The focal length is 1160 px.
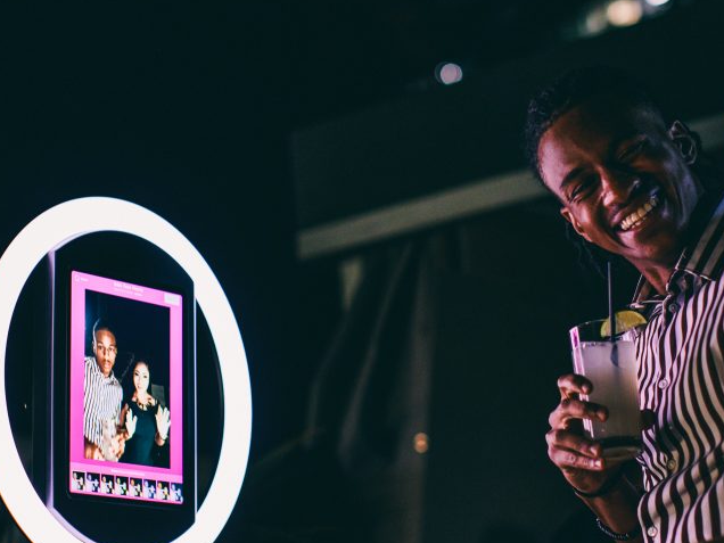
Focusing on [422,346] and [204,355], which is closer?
[204,355]

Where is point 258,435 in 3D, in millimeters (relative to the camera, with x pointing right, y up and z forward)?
(-286, -456, 3234)

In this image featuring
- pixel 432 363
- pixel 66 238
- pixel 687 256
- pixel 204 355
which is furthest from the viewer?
pixel 432 363

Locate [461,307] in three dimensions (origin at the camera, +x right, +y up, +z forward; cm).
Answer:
(28, -10, 330)

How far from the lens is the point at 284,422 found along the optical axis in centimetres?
332

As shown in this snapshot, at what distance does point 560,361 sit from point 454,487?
21.4 inches

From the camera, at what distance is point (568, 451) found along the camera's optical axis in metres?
1.42

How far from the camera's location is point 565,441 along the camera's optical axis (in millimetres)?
1416

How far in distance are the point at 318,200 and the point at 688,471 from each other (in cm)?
237

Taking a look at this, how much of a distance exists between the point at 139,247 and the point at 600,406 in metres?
1.43

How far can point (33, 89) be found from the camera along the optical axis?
2.74 metres

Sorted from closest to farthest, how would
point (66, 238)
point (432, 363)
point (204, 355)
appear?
point (66, 238), point (204, 355), point (432, 363)

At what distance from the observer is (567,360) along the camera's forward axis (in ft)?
11.2

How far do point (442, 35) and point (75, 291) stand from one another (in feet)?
10.7

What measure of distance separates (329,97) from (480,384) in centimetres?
117

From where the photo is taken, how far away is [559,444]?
142 cm

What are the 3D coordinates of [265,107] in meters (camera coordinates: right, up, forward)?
(-0.29, 0.49, 3.49)

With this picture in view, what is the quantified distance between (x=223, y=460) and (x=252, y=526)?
71cm

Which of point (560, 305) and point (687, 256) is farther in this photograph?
point (560, 305)

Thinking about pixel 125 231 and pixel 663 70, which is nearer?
pixel 125 231

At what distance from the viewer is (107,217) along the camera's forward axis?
74.6 inches

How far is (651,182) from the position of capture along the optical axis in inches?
61.1

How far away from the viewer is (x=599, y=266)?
1732 millimetres
